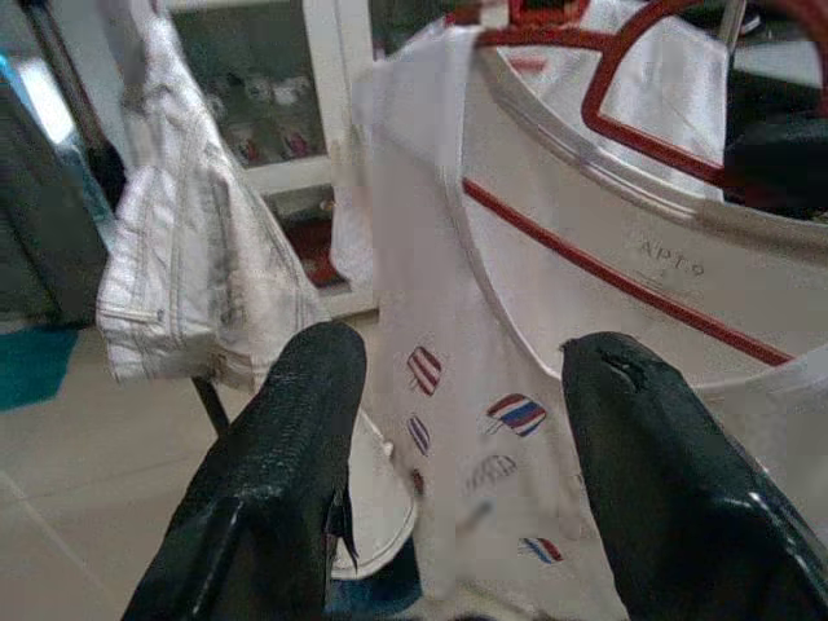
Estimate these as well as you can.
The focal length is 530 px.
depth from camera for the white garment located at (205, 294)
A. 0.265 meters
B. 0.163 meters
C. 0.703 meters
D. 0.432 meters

D

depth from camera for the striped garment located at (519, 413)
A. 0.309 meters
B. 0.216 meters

A

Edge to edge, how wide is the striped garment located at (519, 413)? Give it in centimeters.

2.7 centimeters

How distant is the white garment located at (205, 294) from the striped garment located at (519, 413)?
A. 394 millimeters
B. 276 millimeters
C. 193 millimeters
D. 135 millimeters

B

